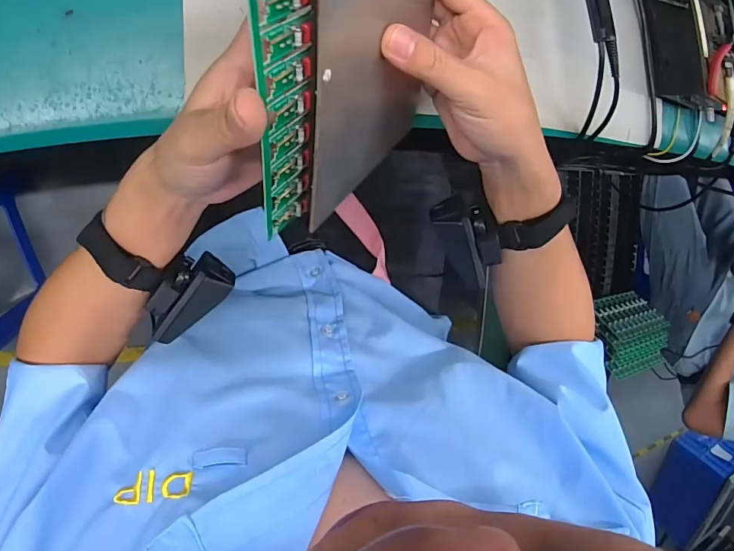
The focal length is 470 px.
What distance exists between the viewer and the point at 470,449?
27.8cm

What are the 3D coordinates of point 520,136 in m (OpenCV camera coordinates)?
(0.094, -0.078, 0.258)

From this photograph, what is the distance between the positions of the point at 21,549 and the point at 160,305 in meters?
0.183

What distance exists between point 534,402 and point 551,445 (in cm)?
4.4

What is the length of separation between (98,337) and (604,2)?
482mm

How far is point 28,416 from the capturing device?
0.239m

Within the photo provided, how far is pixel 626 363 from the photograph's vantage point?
0.757m

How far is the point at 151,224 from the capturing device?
0.868 ft

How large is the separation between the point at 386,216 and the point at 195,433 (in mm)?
343

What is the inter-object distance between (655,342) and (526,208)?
66.6 cm

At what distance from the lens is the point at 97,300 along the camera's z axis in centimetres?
28.7

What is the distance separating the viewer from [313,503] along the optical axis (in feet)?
0.695

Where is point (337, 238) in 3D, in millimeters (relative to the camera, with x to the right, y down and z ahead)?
(-33, -41, 517)

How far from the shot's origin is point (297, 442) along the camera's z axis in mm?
268

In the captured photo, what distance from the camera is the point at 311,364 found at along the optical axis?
1.170ft

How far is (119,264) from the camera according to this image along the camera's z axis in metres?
0.273

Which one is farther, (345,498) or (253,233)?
(253,233)

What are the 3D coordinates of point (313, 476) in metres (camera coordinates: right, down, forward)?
(-0.022, 0.100, 0.219)

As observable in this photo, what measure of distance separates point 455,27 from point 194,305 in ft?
0.821
